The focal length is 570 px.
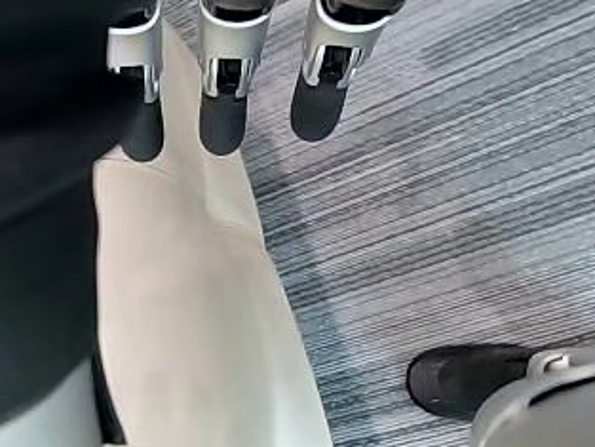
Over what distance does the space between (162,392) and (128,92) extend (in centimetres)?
27.3

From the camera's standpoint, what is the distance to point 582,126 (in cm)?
58.9

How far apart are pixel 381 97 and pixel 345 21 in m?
0.51

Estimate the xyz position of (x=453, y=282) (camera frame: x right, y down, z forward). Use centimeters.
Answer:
(14.4, 5.5, 59.3)

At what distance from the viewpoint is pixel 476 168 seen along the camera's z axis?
1.974 ft

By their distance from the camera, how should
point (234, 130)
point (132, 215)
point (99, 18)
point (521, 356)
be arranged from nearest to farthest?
point (99, 18) → point (234, 130) → point (132, 215) → point (521, 356)

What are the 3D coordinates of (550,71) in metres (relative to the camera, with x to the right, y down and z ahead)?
(0.236, -0.146, 0.600)

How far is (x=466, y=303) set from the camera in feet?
1.93

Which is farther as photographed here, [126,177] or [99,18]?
[126,177]

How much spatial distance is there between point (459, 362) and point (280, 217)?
21.8cm

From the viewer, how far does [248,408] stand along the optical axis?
1.375 ft

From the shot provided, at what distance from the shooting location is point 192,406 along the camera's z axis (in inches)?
13.17

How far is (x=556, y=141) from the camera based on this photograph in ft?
1.94

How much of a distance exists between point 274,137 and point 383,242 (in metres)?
0.16

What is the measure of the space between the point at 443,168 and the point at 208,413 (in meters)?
0.36

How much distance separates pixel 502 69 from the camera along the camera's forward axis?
60.9cm

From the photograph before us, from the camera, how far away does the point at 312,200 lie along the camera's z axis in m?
0.63

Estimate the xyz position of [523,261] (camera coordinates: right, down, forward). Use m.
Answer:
(0.202, 0.033, 0.584)

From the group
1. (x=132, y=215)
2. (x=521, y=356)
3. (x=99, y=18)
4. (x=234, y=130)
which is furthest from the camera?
(x=521, y=356)

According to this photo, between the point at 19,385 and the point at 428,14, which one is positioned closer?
the point at 19,385

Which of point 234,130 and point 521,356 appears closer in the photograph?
point 234,130

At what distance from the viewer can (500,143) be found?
0.60m

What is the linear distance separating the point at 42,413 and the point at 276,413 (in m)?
0.44
